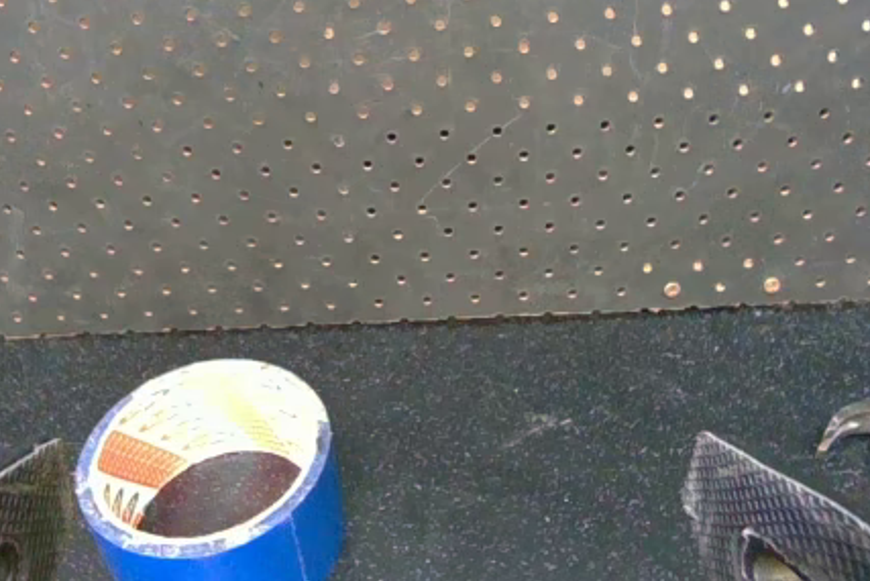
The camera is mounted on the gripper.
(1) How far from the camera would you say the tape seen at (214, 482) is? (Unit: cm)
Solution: 29.9 centimetres.
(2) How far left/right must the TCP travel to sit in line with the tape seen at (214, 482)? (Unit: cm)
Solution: Left 7.7 centimetres.
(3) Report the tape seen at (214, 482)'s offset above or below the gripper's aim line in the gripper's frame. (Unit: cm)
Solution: Down 16.4 centimetres.
